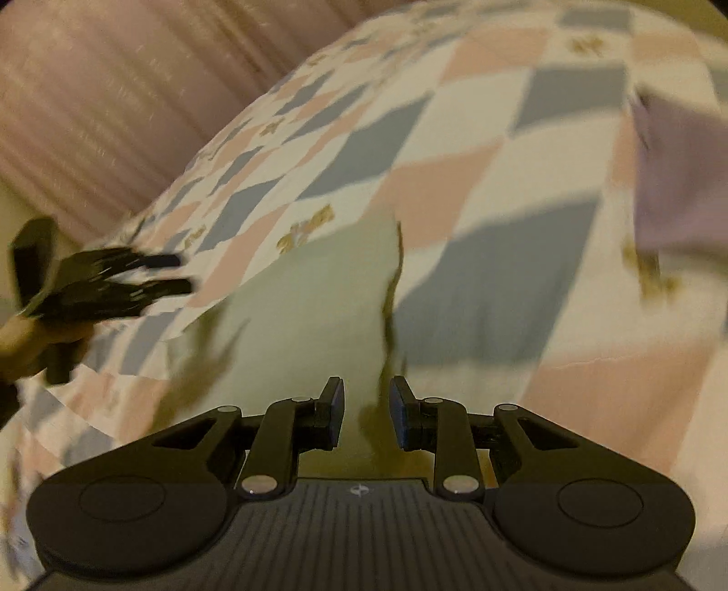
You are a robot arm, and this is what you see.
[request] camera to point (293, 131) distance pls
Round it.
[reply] Depth: 0.60 metres.
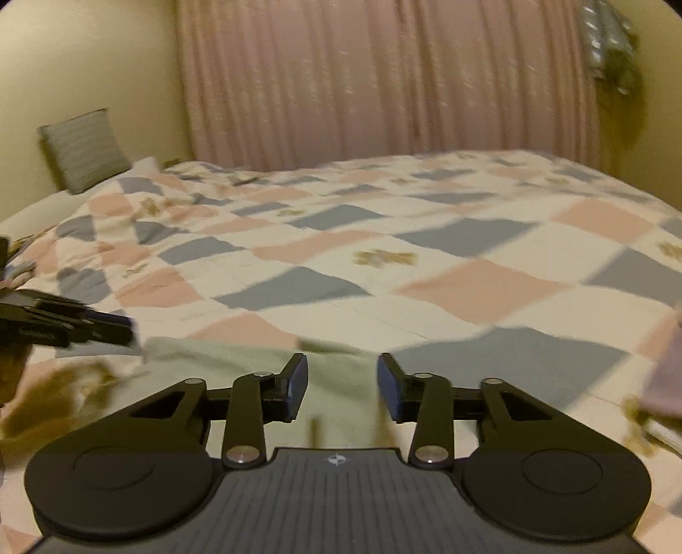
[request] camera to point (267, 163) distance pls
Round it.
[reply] Depth: 1.84 metres.
